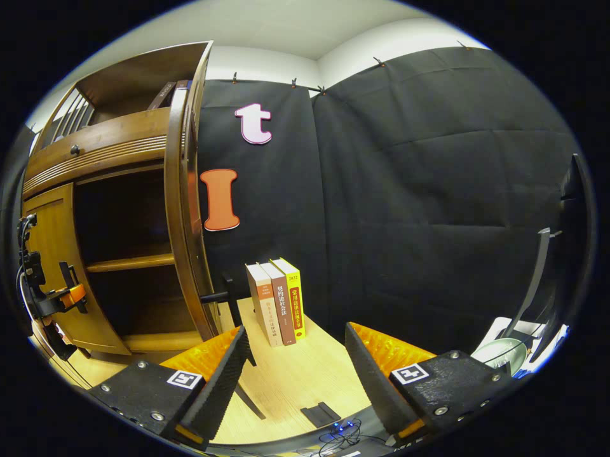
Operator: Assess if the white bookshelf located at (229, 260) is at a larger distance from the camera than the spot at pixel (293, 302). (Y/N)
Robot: not in this picture
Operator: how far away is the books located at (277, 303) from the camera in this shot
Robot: approx. 52 centimetres
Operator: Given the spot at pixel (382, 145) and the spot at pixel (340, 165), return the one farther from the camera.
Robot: the spot at pixel (340, 165)
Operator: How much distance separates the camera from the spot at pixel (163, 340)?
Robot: approx. 41 centimetres
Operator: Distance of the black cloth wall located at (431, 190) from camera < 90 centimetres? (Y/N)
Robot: Y
